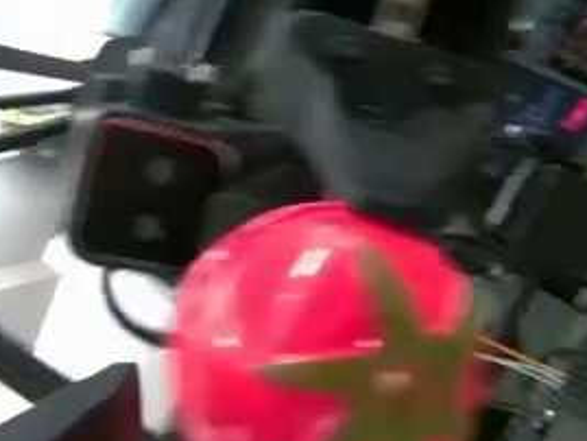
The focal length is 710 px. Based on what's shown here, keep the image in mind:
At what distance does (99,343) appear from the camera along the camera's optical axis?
3.351m

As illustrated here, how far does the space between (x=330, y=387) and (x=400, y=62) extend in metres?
0.116

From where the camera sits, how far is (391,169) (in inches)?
5.35

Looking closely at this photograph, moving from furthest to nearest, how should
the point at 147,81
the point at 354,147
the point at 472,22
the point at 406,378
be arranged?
the point at 147,81 > the point at 472,22 > the point at 354,147 > the point at 406,378

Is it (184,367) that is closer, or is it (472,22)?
(184,367)

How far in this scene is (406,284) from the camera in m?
0.106

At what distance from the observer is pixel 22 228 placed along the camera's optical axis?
330.9 centimetres

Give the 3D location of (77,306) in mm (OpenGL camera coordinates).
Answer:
(-1054, -425, -3471)

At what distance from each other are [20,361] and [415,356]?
0.613 metres

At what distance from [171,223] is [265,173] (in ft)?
0.102

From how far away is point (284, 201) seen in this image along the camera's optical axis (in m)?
0.203

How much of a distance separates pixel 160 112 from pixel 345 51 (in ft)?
0.207

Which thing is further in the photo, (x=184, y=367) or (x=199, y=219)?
(x=199, y=219)

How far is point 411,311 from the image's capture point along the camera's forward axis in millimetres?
104

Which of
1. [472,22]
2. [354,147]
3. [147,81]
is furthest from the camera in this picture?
[147,81]

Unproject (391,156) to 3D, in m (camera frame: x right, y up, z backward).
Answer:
(0.020, 0.013, -0.142)

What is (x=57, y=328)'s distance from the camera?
11.155 feet

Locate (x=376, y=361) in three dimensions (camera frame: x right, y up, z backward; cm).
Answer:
(1.2, -2.0, -10.1)

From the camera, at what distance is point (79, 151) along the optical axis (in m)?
0.203

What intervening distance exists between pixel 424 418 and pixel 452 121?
100mm

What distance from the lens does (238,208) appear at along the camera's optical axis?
7.76 inches

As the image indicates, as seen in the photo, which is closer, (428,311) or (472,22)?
(428,311)

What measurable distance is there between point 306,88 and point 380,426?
0.099 metres
